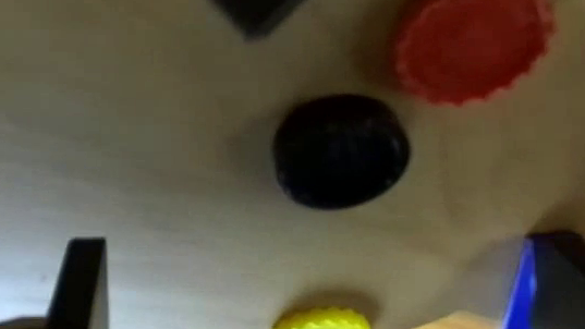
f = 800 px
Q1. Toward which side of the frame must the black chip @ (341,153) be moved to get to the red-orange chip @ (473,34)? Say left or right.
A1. right

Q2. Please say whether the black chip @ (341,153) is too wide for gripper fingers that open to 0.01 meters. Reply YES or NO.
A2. YES

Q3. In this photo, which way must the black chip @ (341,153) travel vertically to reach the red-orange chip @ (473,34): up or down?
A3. up

